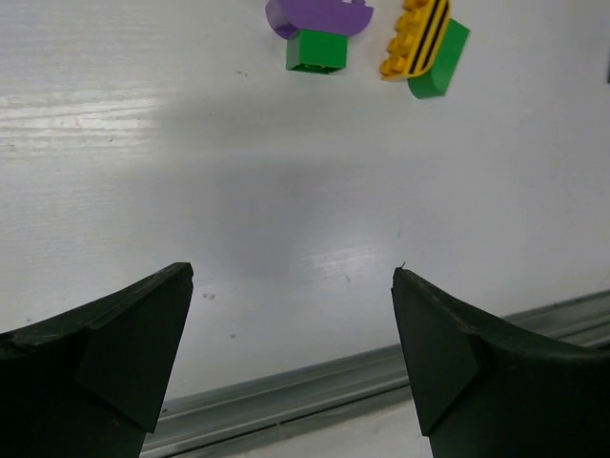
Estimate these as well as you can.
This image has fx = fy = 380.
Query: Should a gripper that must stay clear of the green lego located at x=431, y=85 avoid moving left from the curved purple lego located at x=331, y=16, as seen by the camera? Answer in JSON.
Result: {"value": "no"}
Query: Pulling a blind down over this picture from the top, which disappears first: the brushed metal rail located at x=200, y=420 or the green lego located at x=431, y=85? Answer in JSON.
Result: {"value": "the green lego"}
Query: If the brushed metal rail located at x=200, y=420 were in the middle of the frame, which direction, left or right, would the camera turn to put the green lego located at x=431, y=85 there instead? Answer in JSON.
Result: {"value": "right"}
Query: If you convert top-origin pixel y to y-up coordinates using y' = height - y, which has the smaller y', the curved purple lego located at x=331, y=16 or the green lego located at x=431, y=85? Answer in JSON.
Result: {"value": "the green lego"}
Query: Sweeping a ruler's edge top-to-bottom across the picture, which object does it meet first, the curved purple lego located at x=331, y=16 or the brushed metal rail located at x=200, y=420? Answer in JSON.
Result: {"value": "the curved purple lego"}
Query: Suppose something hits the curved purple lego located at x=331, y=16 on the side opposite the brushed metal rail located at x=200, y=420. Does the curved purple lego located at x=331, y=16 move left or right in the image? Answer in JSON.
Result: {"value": "left"}
